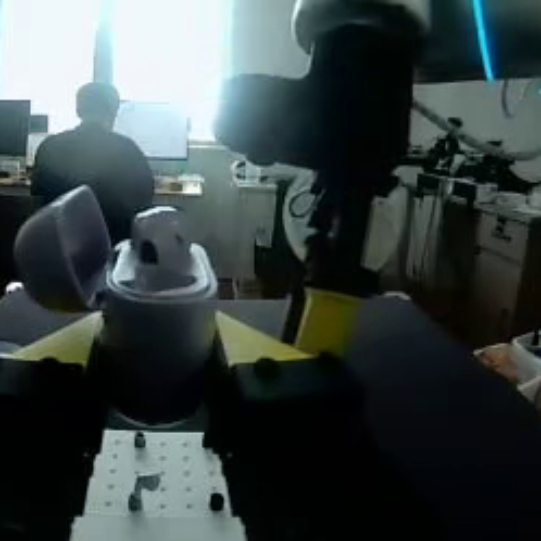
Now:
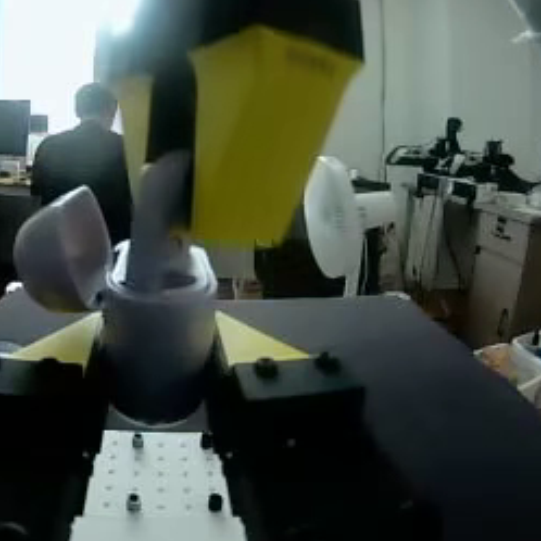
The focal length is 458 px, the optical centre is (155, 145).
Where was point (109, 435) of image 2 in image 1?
[110, 435]
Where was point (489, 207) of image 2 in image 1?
[489, 207]
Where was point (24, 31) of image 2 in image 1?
[25, 31]
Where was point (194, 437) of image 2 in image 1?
[196, 437]
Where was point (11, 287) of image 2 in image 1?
[11, 287]
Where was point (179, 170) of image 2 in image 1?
moved
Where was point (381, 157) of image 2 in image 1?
hidden
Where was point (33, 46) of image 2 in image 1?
[34, 46]
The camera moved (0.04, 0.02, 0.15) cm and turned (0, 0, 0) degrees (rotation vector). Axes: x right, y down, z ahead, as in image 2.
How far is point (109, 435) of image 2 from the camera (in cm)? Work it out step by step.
In image 1: (110, 435)
Lens distortion: too large to triangulate
Depth by eye ≈ 34.8 cm
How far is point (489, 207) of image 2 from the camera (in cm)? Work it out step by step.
In image 1: (489, 207)
Lens distortion: too large to triangulate
Depth by eye ≈ 156.6 cm
